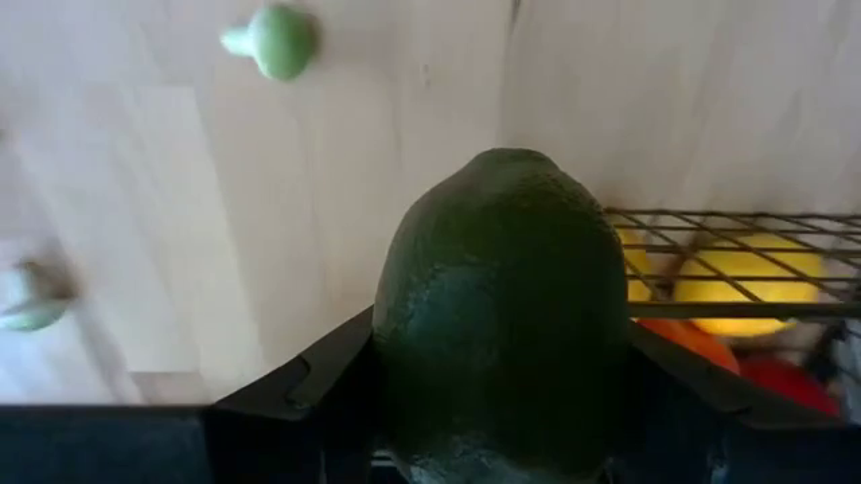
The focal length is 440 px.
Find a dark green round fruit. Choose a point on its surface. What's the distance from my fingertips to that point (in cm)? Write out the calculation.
Where the fingertips would meet: pixel (475, 323), depth ≈ 11.0 cm
Dark green round fruit: pixel (505, 309), depth ≈ 7.2 cm
Ahead = object depth - fingertip depth = 7.2 - 11.0 = -3.8 cm
Right of the fingertips ≈ 0.2 cm
Down from the fingertips ≈ -0.9 cm
Total distance = √(ahead² + right² + down²) = √((-3.8)² + 0.2² + (-0.9)²) = 3.9 cm
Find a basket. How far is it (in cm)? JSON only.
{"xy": [735, 262], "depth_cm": 21.1}
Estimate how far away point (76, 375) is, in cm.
27.9
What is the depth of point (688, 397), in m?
0.063
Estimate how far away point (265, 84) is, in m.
0.192
